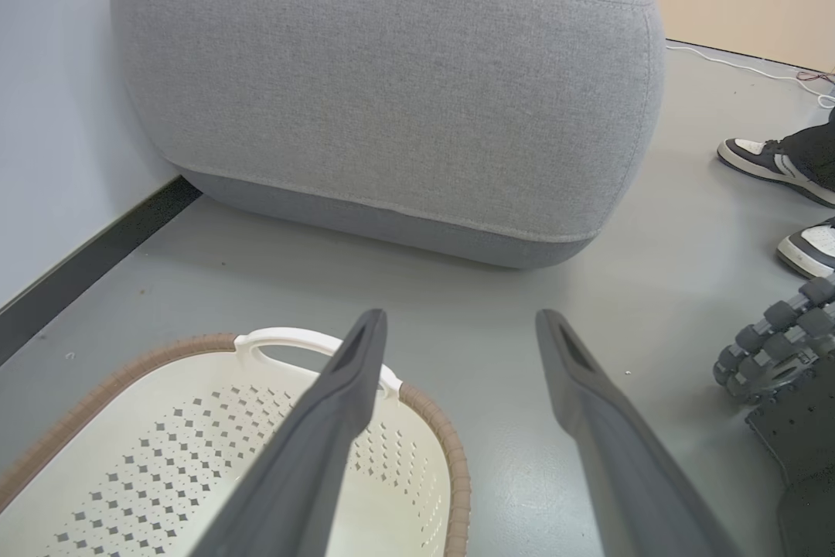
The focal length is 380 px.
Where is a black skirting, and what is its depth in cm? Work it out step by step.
Position in the image: (66, 271)
Edges: (62, 261), (87, 289)
Apparent span = √((87 - 62)² + (289 - 261)²) = 38 px
True span ≈ 4.0 cm
Distance = focal length · true span / apparent span = 380 · 4.0 / 38 = 40.0 cm
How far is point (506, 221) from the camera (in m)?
0.384
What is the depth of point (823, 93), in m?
1.381
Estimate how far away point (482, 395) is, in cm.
37.9
